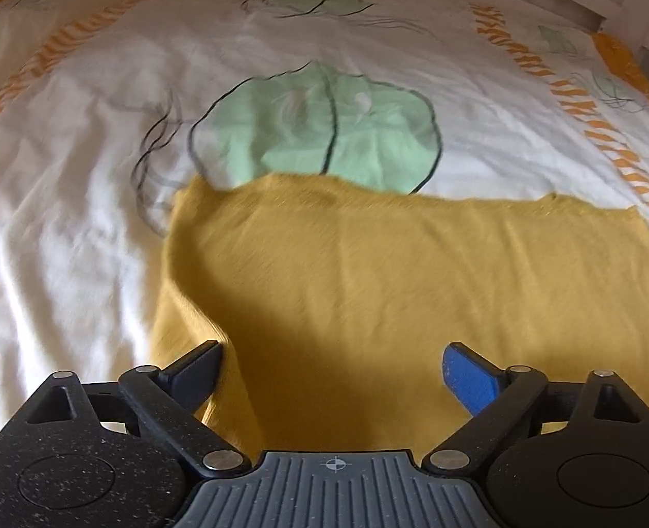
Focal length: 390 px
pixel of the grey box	No grey box in view
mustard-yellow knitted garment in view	YES
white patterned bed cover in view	YES
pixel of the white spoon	Not in frame
